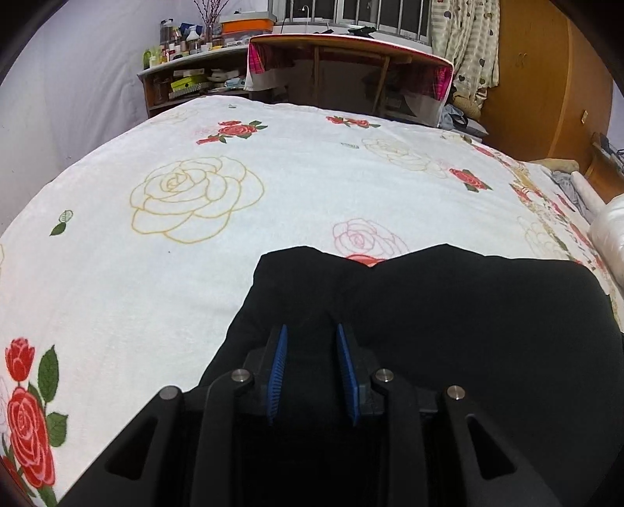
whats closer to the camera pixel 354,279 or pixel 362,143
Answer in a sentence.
Between pixel 354,279 and pixel 362,143, the one closer to the camera is pixel 354,279.
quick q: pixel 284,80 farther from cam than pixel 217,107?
yep
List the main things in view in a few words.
Gripper, dark cloth, floral bedsheet, desk, curtain, wooden cupboard, window
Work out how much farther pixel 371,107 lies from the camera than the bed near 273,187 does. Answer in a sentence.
Compared with the bed near 273,187, pixel 371,107 is farther from the lens by 81.9cm.
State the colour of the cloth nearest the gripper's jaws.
The cloth nearest the jaws is black.
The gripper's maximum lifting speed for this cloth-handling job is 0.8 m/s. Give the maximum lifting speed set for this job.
0.8 m/s
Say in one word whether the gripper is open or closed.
Open
